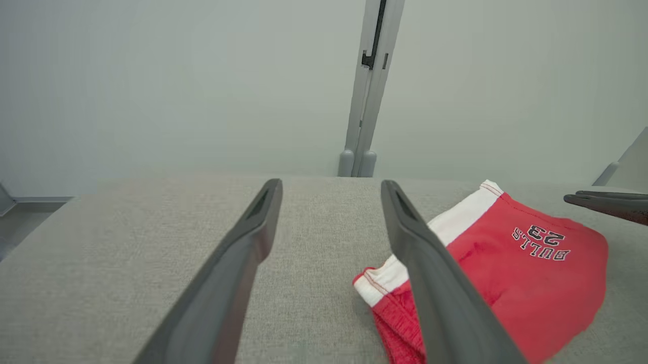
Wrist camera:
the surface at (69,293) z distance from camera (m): 0.21
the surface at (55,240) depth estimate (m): 0.26
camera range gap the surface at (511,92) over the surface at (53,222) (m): 0.35
